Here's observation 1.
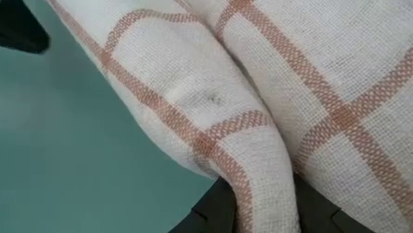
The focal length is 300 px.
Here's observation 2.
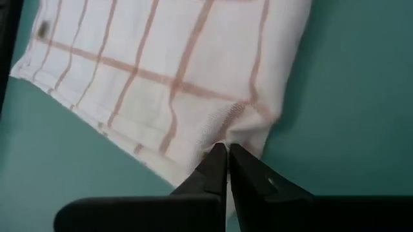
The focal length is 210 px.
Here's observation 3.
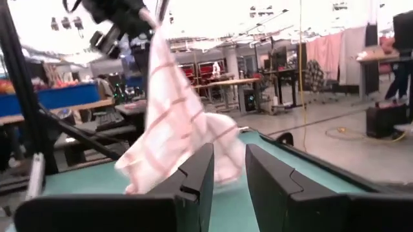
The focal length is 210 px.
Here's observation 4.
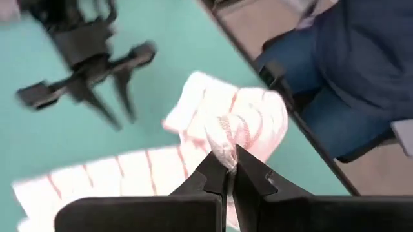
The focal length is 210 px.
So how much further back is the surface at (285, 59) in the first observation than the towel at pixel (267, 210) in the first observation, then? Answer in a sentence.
The surface at (285, 59) in the first observation is more remote from the camera than the towel at pixel (267, 210) in the first observation by 3.7 cm.

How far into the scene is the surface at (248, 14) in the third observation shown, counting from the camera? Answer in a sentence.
The surface at (248, 14) in the third observation shown lies at roughly 490.8 cm from the camera.

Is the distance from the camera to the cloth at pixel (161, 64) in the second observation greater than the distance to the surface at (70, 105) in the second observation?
No.

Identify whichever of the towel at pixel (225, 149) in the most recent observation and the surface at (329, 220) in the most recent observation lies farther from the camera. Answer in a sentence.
Seen from the camera, of the towel at pixel (225, 149) in the most recent observation and the surface at (329, 220) in the most recent observation the further one is the towel at pixel (225, 149) in the most recent observation.

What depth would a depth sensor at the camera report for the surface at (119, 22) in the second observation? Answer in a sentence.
The surface at (119, 22) in the second observation lies at roughly 17.0 cm from the camera.

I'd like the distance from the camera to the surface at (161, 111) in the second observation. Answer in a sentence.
The surface at (161, 111) in the second observation has a depth from the camera of 14.7 cm.

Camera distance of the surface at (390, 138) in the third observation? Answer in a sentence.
The surface at (390, 138) in the third observation lies at roughly 252.6 cm from the camera.

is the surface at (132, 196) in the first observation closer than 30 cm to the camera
Yes.

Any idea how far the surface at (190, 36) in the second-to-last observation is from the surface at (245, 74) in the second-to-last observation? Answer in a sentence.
Going straight from the surface at (190, 36) in the second-to-last observation to the surface at (245, 74) in the second-to-last observation covers 162.8 cm.

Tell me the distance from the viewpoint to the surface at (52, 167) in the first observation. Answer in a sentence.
The surface at (52, 167) in the first observation has a depth from the camera of 19.0 cm.

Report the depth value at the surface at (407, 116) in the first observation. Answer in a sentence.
From where the picture was taken, the surface at (407, 116) in the first observation is about 9.1 cm away.

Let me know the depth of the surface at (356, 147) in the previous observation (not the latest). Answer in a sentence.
The surface at (356, 147) in the previous observation (not the latest) has a depth from the camera of 245.9 cm.

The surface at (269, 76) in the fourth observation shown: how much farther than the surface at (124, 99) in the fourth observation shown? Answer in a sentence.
The additional distance from the camera to the surface at (269, 76) in the fourth observation shown, beyond the surface at (124, 99) in the fourth observation shown, is 11.8 cm.

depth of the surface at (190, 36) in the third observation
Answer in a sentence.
The z-distance from the camera to the surface at (190, 36) in the third observation is 497.7 cm.

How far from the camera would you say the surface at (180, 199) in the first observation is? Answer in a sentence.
The scene depth at the surface at (180, 199) in the first observation is 13.5 cm.

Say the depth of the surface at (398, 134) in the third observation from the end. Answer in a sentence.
The surface at (398, 134) in the third observation from the end sits 9.0 cm from the camera.

